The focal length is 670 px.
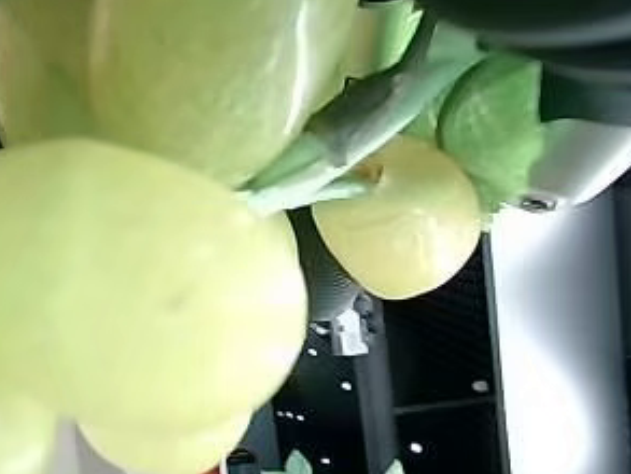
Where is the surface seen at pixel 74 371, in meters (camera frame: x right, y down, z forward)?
(-0.022, 0.012, 0.059)

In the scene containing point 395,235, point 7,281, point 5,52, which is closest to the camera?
point 7,281

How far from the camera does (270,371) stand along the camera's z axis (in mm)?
67

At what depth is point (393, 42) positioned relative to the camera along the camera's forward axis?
0.096m

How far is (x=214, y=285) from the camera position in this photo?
61 millimetres

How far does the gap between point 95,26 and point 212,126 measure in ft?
0.049

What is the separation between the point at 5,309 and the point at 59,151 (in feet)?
0.052

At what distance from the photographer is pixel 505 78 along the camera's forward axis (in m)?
0.104

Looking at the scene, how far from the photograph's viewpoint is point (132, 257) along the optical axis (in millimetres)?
59

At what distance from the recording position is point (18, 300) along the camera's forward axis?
0.185 ft

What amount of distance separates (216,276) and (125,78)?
2.0 cm

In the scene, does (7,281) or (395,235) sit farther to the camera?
(395,235)

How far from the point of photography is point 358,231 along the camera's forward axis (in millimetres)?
130

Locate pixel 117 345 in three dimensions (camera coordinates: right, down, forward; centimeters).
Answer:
(-1.8, 1.0, 5.9)

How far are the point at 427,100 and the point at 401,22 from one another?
1.1 centimetres

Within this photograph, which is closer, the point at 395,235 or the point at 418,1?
the point at 418,1

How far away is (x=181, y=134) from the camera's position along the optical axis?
6.4 cm
